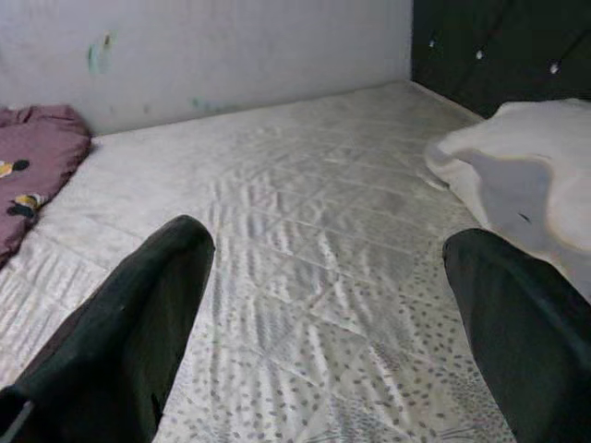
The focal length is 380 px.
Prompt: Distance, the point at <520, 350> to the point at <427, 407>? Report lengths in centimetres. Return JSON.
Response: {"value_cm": 41.4}

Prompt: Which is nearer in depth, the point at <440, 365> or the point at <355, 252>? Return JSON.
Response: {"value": "point at <440, 365>"}

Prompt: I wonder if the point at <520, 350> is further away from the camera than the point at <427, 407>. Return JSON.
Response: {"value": false}

